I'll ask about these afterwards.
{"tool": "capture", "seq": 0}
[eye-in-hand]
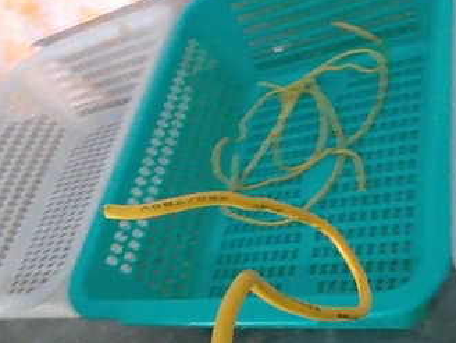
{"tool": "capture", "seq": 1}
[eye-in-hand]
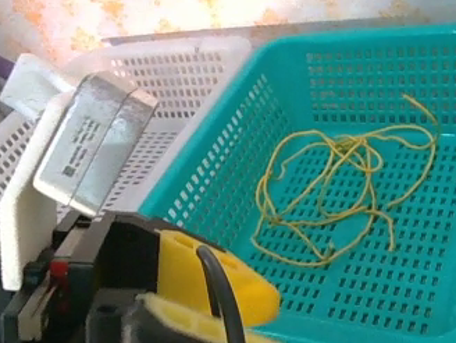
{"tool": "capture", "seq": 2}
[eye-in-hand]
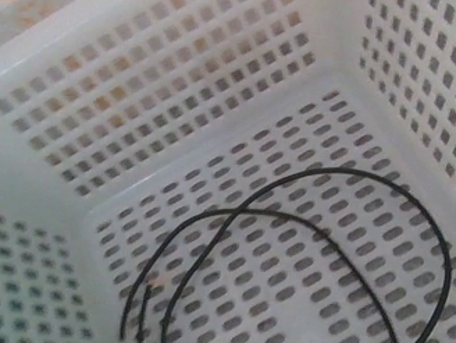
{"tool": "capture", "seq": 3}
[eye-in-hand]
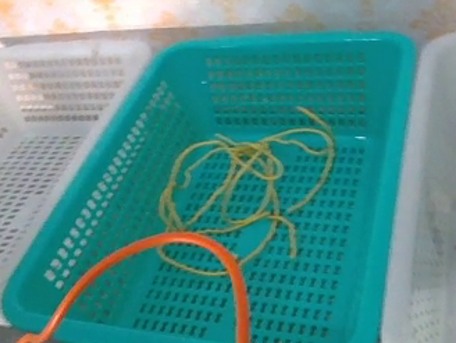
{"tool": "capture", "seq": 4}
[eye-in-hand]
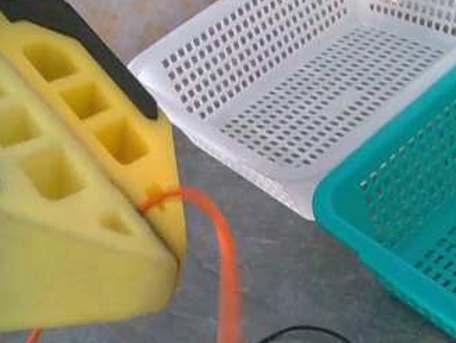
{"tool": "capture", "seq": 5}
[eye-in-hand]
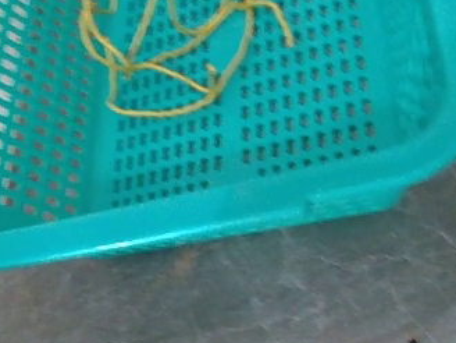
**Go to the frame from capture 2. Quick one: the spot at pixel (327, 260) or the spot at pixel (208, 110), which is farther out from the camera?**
spot at pixel (208, 110)

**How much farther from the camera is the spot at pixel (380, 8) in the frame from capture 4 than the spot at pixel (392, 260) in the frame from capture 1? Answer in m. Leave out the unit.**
0.217

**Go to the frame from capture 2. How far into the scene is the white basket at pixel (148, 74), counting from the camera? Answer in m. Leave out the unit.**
0.301

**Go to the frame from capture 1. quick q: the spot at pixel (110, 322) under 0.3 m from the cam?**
Yes.

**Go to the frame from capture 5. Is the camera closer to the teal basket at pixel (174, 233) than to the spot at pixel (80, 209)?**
Yes.

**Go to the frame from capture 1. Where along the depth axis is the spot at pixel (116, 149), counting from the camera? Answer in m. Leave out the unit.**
0.177

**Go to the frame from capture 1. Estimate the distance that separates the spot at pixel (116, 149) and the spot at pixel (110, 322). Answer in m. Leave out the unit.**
0.054

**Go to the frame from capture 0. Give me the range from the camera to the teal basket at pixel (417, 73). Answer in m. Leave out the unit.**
0.490

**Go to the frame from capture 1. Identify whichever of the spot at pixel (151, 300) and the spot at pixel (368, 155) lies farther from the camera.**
spot at pixel (368, 155)

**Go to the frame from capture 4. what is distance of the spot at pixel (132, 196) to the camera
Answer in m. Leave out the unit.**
0.109

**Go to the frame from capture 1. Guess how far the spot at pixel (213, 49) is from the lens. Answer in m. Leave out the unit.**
0.635

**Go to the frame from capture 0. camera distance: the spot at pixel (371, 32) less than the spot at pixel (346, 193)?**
No.

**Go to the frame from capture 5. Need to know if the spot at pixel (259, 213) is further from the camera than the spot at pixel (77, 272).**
No.

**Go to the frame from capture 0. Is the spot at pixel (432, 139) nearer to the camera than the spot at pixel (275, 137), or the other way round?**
spot at pixel (432, 139)

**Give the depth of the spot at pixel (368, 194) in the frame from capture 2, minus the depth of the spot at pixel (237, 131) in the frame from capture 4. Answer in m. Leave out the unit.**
-0.303

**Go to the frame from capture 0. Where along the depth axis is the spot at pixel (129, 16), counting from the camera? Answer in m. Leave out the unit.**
0.612

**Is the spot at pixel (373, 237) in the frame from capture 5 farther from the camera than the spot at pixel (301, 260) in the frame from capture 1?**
No.

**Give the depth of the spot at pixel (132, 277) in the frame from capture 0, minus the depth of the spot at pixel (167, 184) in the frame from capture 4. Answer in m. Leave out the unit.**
0.302

